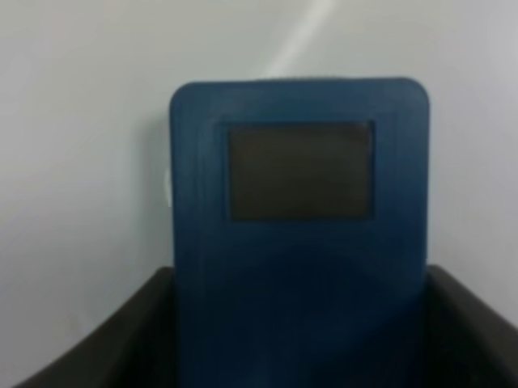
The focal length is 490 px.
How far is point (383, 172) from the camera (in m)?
0.094
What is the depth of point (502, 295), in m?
0.124
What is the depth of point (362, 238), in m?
0.095
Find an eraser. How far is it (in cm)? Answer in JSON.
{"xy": [300, 170], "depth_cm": 9.4}
